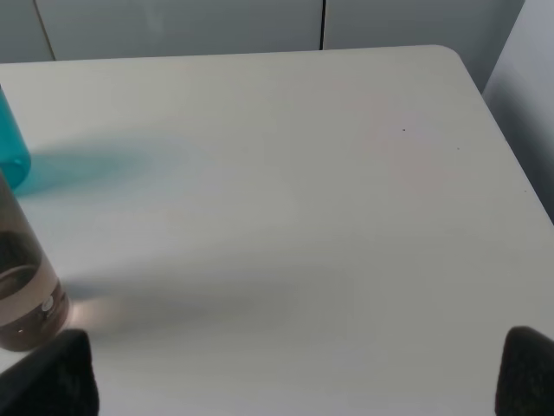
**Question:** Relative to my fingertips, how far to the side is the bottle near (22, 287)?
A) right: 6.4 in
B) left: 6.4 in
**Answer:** B

